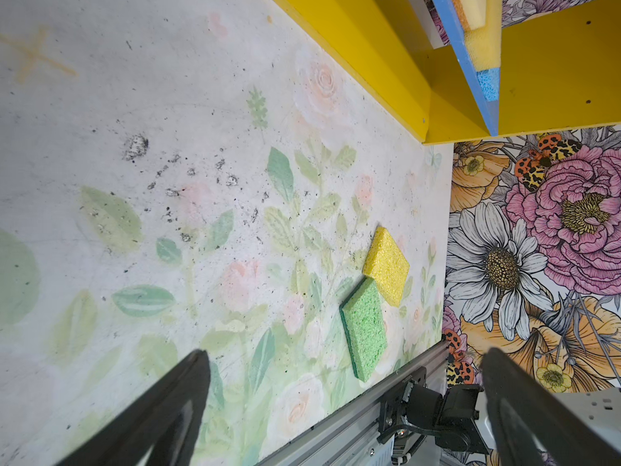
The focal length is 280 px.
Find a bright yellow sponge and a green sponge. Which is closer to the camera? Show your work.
Bright yellow sponge: pixel (386, 267), depth ≈ 44.0 cm
Green sponge: pixel (361, 311), depth ≈ 37.8 cm
Compare the depths: 37.8 < 44.0
Answer: green sponge
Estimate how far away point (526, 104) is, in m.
0.49
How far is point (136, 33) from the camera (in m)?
0.18
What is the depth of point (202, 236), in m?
0.22
